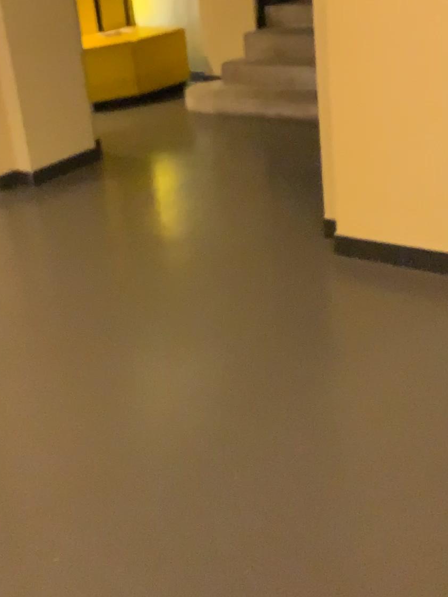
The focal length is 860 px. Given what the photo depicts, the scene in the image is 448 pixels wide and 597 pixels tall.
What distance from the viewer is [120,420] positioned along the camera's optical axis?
258 cm

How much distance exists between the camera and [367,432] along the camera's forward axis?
2409 millimetres

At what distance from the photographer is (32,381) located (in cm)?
283

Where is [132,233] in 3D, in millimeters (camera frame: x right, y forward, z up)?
(-426, 3970, 301)

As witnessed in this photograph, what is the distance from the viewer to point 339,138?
335 cm

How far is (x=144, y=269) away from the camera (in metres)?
3.58

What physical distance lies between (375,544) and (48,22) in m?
3.53

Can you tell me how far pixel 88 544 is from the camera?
83.0 inches

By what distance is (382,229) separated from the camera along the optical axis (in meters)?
3.37

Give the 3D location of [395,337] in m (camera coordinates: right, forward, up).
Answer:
(0.56, 2.88, -0.12)

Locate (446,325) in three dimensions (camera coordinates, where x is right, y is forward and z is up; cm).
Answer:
(74, 292, -9)

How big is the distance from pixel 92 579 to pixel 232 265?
1.75 metres

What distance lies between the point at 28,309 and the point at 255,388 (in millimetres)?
1096

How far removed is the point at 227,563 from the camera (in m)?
2.01

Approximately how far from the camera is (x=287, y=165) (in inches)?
186
